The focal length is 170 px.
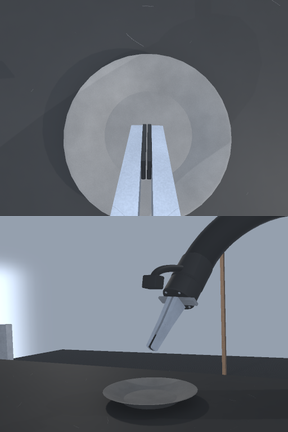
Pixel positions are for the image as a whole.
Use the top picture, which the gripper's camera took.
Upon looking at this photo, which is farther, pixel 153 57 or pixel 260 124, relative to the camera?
pixel 260 124

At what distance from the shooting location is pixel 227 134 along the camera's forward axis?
196 millimetres

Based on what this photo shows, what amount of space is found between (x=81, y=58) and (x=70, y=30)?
37 mm

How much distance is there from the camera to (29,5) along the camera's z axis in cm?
20.9

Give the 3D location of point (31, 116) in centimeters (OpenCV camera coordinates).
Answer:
(-12.8, 1.0, 19.8)

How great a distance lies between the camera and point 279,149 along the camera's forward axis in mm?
221

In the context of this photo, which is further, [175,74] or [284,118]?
[284,118]

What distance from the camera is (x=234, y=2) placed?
0.770 feet

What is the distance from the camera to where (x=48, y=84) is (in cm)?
20.3

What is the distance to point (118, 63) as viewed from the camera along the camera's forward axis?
0.19m

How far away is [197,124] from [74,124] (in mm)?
140

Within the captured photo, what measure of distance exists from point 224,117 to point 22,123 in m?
0.23

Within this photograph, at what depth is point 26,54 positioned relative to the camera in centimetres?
20.4

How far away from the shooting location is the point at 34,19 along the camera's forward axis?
0.21 m

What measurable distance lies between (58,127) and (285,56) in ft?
1.00

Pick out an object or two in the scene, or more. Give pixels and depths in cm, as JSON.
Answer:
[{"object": "plate", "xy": [154, 103], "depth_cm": 20.8}]

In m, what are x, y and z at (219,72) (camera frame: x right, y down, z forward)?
(0.097, -0.045, 0.224)
